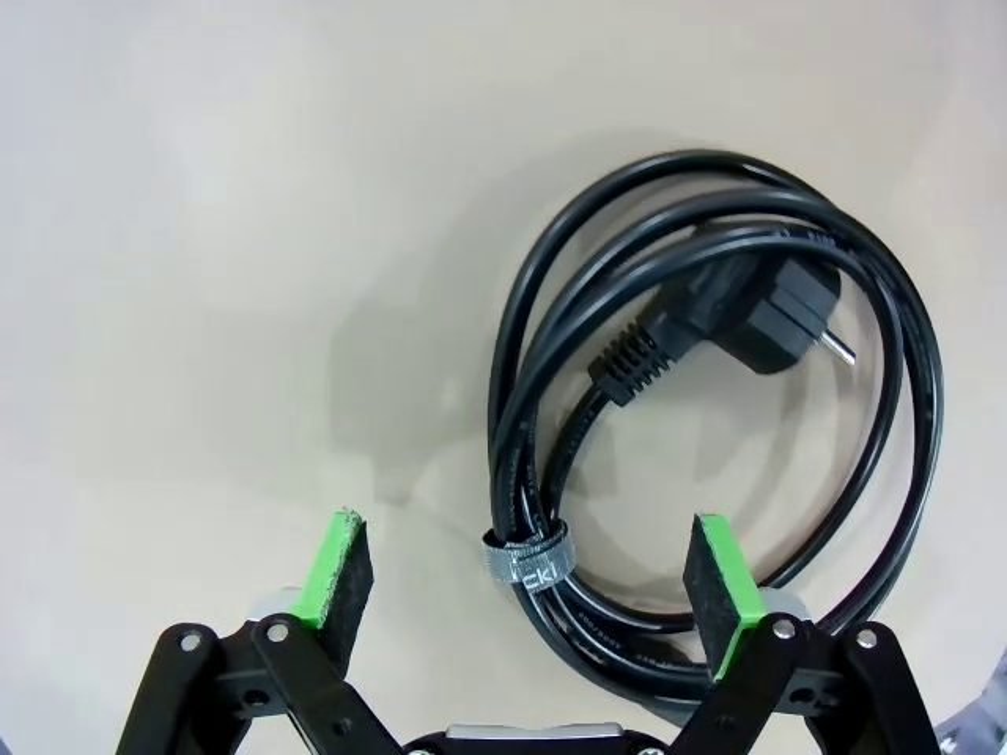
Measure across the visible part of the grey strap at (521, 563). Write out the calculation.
Real span ≈ 2.4 cm
Edge pixels: (491, 573), (573, 547)
Span in the image = sqrt((573 - 491)^2 + (573 - 547)^2) = 86 px
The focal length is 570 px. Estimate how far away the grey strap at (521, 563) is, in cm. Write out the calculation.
Depth = focal length * real span / span in the image = 570 * 2.4 / 86 = 15.9 cm
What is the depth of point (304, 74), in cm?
13.5
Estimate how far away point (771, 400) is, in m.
0.16
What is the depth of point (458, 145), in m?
0.14
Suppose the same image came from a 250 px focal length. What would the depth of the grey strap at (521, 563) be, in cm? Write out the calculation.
Depth = focal length * real span / span in the image = 250 * 2.4 / 86 = 7.0 cm
